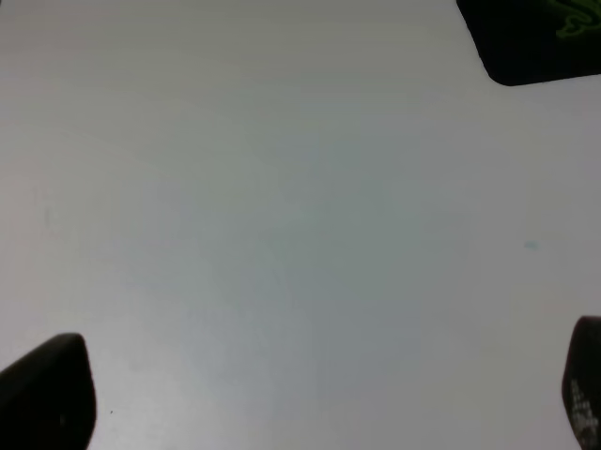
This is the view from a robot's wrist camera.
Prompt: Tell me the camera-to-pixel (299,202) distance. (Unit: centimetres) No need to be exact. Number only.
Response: 41

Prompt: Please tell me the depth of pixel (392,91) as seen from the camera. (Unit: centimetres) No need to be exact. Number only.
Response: 46

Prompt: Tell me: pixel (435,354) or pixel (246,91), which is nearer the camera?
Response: pixel (435,354)

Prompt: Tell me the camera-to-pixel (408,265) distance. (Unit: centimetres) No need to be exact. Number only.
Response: 38

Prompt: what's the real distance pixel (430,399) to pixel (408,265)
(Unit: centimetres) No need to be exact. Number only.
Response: 9

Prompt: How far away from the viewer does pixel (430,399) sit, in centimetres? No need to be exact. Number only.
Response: 33

